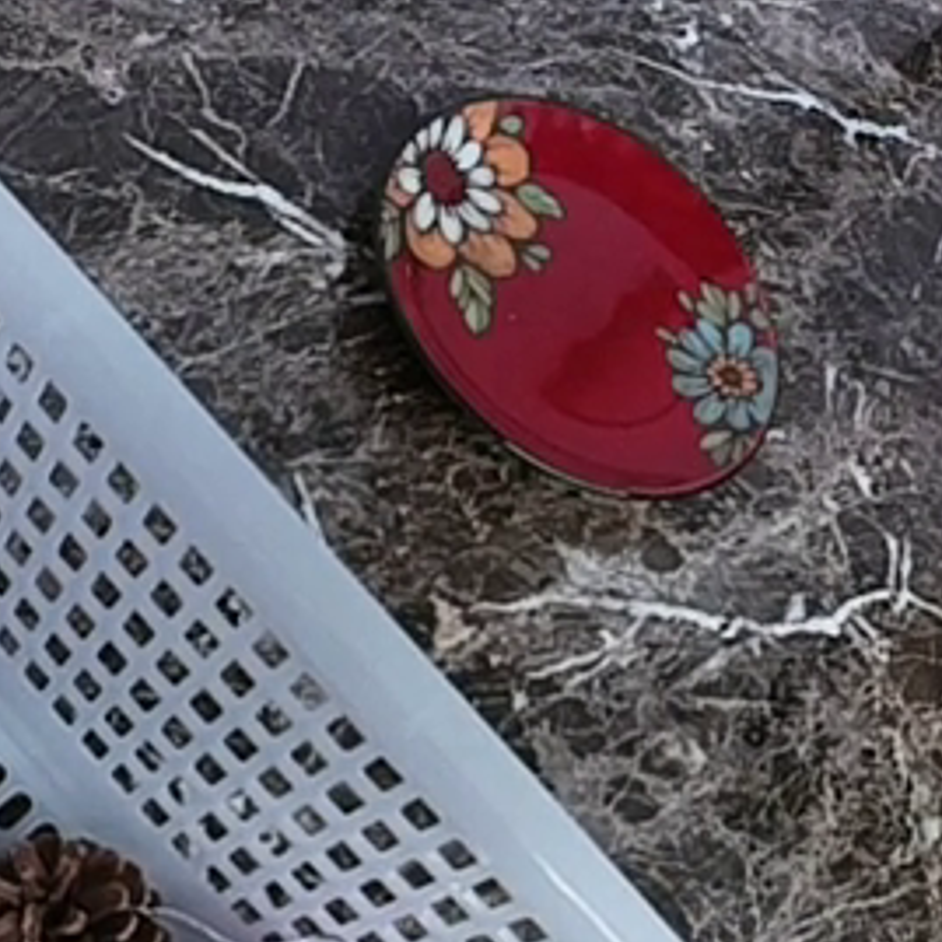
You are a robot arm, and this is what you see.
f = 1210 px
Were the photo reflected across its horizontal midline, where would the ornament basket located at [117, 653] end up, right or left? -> left
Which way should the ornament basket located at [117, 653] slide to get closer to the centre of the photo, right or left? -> right
